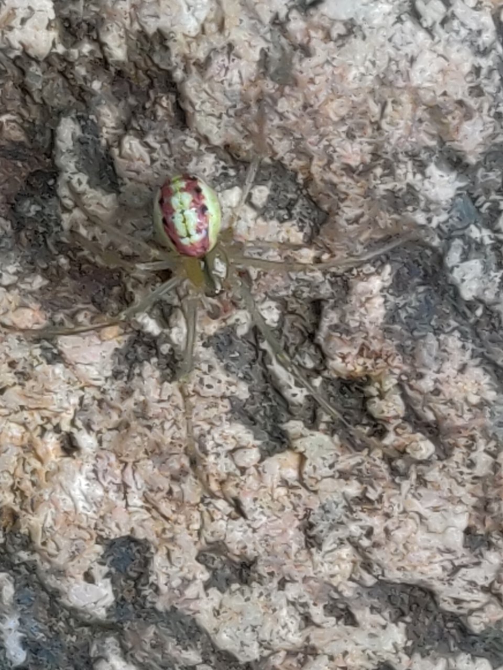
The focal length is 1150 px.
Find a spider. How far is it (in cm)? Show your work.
Pixel: (205, 273)
Opposite edges: (74, 188), (374, 439)
Size in pixels = sqrt((374 - 74)^2 + (439 - 188)^2) = 391 px
Actual size: about 1.9 cm
Depth = focal length * actual size / size in pixels = 1150 * 1.9 / 391 = 5.6 cm
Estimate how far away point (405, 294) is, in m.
0.054
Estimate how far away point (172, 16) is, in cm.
5.2
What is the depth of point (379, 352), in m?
0.055
